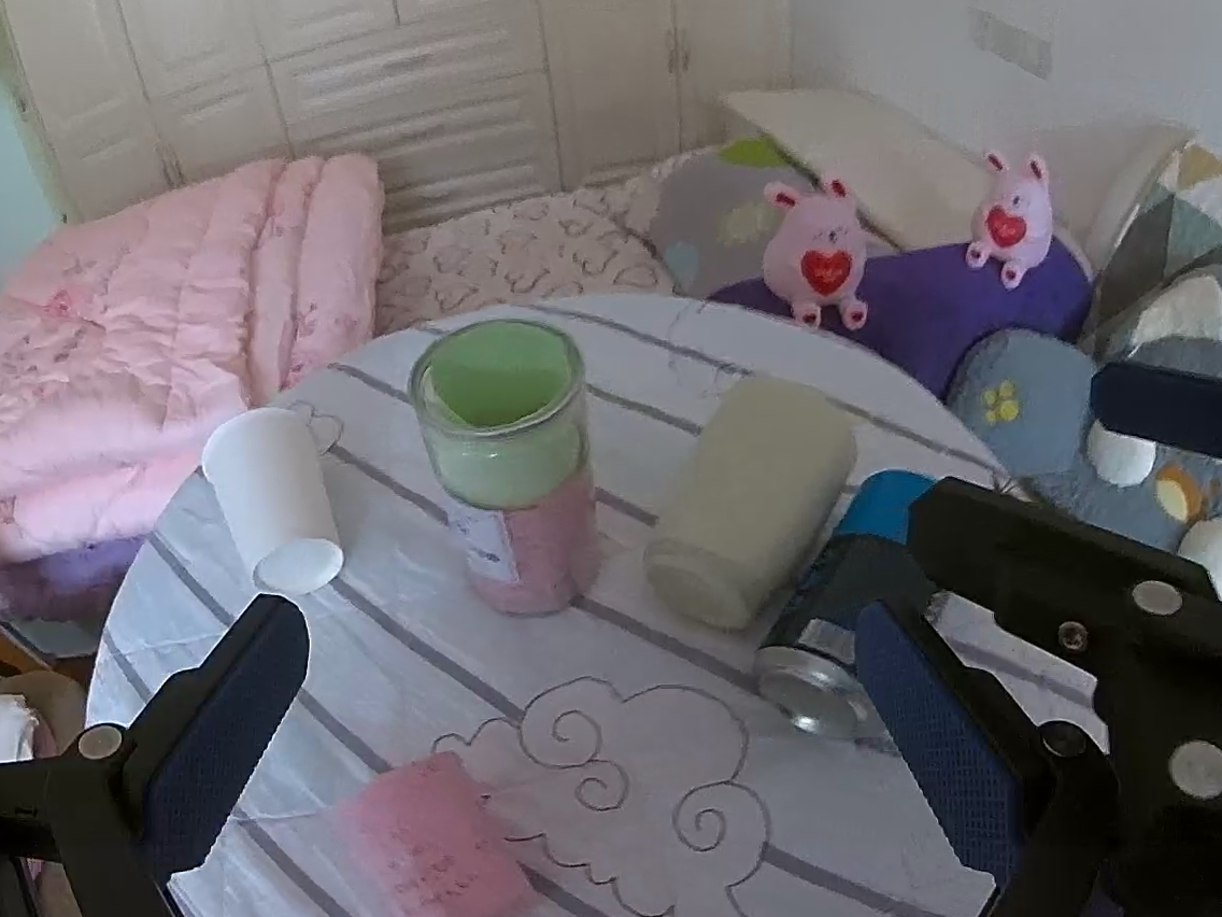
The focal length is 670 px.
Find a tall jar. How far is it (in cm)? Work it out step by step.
Location: (498, 393)
Edges: (436, 474), (590, 461)
Size in the image = √((590 - 436)² + (474 - 461)²) = 155 px
Real size ≈ 6.1 cm
Depth = focal length · real size / size in the image = 670 · 6.1 / 155 = 26.4 cm
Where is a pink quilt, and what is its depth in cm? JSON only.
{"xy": [158, 320], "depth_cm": 90.4}
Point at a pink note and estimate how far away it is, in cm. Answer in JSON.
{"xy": [421, 834], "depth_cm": 18.9}
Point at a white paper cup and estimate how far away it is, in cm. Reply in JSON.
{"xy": [259, 461], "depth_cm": 32.6}
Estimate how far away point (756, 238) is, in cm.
109.7
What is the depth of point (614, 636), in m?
0.301
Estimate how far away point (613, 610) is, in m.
0.312
